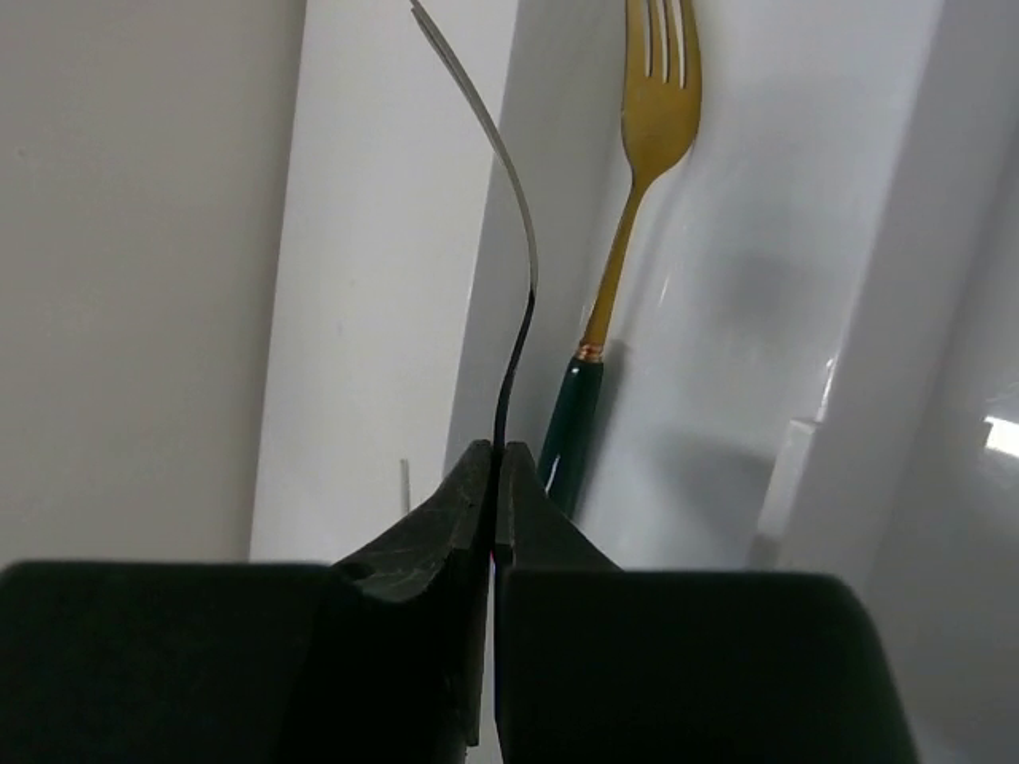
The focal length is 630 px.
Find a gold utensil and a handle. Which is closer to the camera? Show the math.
Gold utensil: at (663, 48), depth ≈ 15.7 cm
Handle: at (567, 438), depth ≈ 18.3 cm
Depths: 15.7 < 18.3
Closer to the camera: gold utensil
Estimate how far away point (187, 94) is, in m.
0.457
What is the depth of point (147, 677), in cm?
3.0
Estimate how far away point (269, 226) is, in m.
0.515
